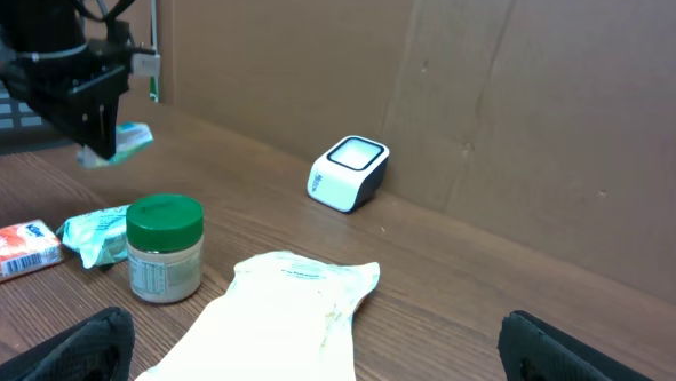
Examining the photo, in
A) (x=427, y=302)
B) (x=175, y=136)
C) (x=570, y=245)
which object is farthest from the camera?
(x=175, y=136)

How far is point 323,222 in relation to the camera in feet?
1.761

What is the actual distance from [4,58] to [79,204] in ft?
0.780

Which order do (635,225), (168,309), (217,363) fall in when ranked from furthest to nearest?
(635,225) → (168,309) → (217,363)

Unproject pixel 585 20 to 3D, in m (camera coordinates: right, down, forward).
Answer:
(0.315, -0.217, 0.480)

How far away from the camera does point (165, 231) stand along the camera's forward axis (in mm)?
306

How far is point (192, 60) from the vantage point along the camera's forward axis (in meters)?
0.918

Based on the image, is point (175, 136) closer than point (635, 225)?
No

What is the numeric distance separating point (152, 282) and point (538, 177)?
0.525 metres

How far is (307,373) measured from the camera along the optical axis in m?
0.272

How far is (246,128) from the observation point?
860 mm

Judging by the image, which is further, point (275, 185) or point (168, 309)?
point (275, 185)

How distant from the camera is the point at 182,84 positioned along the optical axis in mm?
964

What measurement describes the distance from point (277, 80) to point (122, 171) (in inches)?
14.00

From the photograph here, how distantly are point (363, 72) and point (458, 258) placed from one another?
357 millimetres

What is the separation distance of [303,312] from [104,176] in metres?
0.413

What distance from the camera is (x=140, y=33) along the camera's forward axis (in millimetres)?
1005

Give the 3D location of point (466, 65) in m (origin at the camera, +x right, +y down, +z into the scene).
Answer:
(0.194, -0.189, 0.568)

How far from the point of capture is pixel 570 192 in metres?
0.538

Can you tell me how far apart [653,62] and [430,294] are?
15.27 inches

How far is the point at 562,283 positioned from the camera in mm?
504

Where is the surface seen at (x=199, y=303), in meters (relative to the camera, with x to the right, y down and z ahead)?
(-0.133, 0.108, 0.349)

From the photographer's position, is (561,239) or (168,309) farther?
(561,239)
